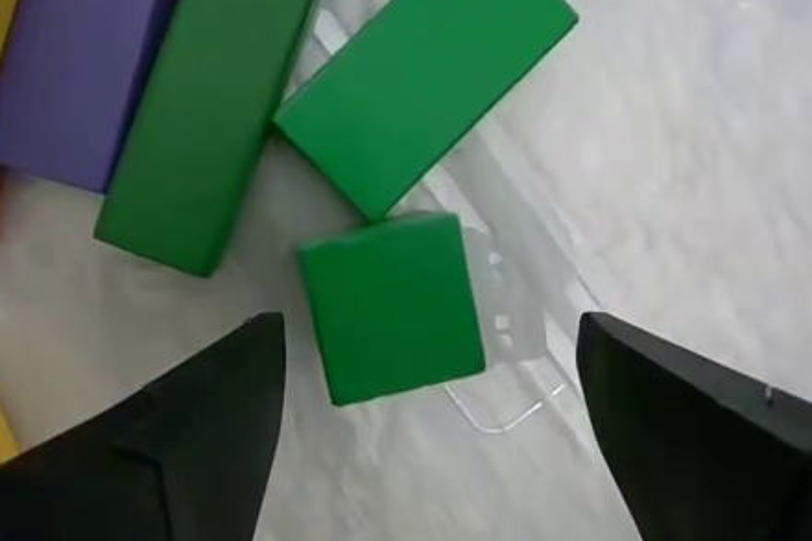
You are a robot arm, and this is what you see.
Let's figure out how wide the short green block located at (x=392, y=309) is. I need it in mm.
33 mm
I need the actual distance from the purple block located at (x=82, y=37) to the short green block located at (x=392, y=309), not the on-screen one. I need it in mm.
84 mm
